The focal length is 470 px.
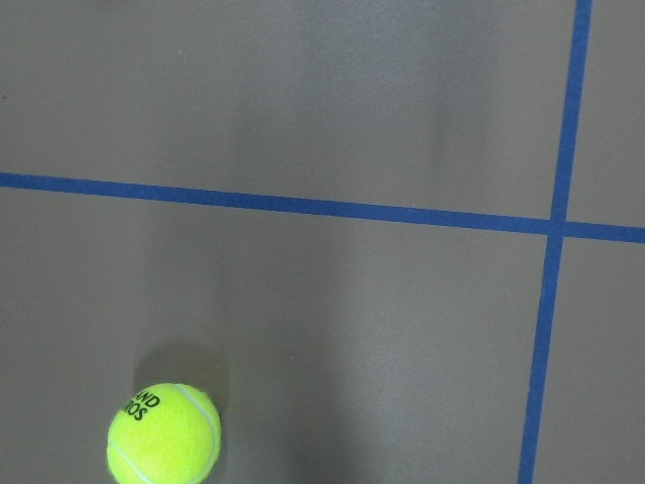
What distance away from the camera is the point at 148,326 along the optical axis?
0.328m

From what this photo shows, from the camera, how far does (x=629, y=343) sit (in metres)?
0.307

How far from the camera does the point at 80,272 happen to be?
0.329 m

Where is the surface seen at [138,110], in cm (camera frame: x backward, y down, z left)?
(-31.8, -8.9, 12.6)

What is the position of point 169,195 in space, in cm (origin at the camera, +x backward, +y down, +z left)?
(-32.1, -3.1, 10.5)

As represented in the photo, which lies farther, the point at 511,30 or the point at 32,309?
the point at 32,309

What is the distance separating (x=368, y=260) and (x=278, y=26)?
16.7 cm

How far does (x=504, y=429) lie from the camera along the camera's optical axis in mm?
316

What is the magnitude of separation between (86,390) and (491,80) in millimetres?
353

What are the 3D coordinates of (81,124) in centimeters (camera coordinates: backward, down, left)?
(-32.2, -8.0, 16.7)

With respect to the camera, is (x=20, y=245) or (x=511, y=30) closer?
(x=511, y=30)

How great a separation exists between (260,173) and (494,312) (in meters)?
0.183

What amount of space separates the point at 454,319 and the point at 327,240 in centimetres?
10.1

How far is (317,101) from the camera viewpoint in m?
0.309

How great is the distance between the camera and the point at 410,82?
0.304m

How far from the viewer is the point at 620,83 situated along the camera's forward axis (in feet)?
0.969

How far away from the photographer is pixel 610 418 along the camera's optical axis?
31.1 centimetres

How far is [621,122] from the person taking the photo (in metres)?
0.297

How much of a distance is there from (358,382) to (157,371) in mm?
142

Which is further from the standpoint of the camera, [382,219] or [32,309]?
[32,309]

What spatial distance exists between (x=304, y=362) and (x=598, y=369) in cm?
19.7
